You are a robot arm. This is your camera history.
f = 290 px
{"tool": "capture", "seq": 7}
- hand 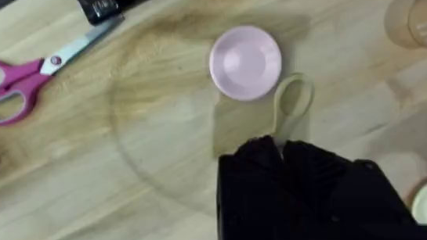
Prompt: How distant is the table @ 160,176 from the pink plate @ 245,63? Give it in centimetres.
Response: Approximately 16.9 cm.

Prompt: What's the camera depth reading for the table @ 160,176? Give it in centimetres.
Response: Approximately 34.6 cm.

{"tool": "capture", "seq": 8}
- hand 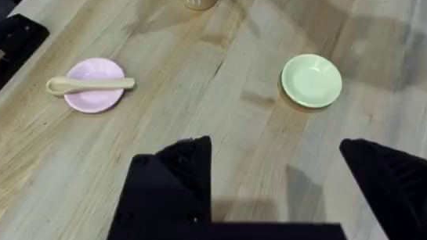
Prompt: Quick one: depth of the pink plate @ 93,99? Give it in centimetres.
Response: Approximately 36.8 cm.

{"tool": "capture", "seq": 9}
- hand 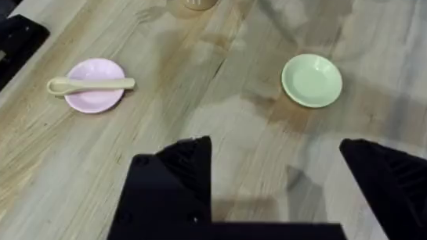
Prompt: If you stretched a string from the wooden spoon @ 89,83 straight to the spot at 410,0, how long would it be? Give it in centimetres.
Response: Approximately 49.3 cm.

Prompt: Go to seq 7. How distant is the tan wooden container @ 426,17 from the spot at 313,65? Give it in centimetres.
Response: Approximately 11.3 cm.

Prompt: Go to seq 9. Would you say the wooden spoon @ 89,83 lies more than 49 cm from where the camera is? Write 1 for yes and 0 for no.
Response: 0

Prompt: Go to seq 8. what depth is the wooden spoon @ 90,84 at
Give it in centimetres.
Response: Approximately 36.6 cm.

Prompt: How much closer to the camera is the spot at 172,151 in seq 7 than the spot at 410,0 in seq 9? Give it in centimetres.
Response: 10.6 cm.

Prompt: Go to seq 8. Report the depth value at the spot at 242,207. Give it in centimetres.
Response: Approximately 32.7 cm.

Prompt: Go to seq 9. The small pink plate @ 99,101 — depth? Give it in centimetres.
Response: Approximately 36.7 cm.

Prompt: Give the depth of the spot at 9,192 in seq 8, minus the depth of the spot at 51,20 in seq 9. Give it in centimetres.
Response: -9.3 cm.

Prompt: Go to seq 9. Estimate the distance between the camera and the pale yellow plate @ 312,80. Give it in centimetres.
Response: Approximately 38.6 cm.

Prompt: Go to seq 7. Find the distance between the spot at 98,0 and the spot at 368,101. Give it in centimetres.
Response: Approximately 31.2 cm.

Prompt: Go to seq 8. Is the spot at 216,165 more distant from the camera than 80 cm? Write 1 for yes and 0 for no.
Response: 0

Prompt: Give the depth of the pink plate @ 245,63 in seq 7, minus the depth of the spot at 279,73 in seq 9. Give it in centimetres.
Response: -7.4 cm.

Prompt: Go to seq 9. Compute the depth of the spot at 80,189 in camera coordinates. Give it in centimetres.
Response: Approximately 33.1 cm.

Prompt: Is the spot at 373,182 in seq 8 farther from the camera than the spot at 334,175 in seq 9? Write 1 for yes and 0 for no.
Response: 0

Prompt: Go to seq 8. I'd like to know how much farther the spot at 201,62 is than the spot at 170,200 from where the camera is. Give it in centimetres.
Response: Approximately 26.5 cm.

